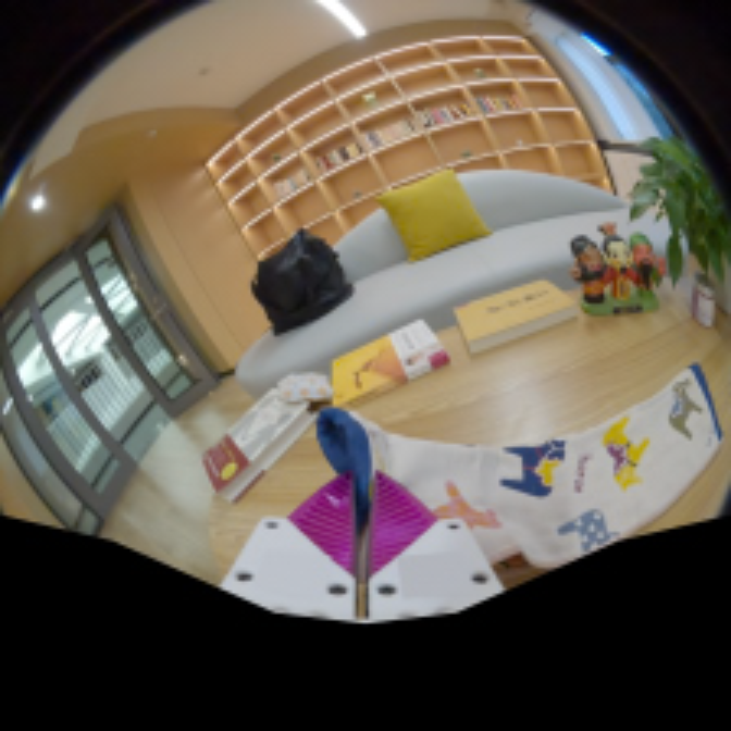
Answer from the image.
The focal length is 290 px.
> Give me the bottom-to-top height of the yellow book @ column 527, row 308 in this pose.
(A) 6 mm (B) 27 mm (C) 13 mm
B
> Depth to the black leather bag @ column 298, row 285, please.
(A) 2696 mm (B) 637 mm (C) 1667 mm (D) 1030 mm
D
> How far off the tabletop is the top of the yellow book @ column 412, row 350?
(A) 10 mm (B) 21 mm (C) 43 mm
B
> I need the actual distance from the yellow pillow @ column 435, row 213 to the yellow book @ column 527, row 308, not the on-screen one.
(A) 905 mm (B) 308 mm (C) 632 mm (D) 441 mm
A
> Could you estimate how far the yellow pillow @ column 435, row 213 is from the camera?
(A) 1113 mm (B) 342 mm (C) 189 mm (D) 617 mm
A
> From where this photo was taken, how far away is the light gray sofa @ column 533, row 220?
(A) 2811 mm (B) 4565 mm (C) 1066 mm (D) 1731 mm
C
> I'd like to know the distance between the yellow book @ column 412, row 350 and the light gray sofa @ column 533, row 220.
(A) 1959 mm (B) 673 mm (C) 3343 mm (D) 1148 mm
D
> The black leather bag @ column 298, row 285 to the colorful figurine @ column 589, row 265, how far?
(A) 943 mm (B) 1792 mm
A
